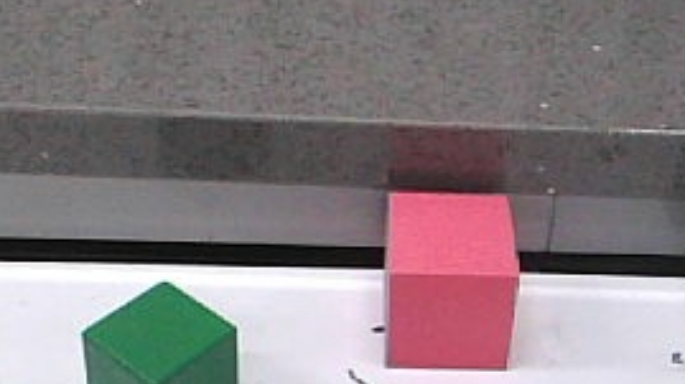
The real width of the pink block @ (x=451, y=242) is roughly 5.9 cm.
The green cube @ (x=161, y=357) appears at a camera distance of 52.7 cm.
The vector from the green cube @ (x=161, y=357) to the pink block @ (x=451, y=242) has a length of 14.2 cm.
